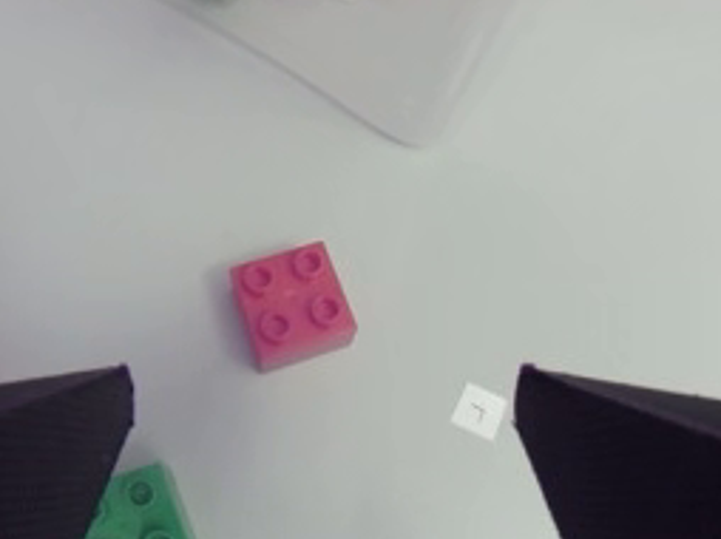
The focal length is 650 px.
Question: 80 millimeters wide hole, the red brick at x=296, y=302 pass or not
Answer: Yes

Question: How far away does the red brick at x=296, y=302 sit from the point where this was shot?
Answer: 197 millimeters

